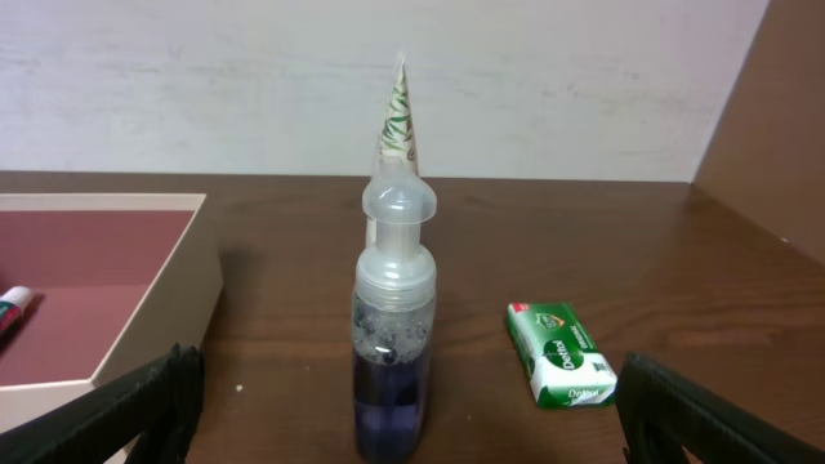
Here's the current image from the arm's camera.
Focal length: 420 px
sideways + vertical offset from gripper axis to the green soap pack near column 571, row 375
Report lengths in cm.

right by 10.9, down by 13.5

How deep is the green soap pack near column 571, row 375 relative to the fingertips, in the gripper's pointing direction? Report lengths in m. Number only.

0.144

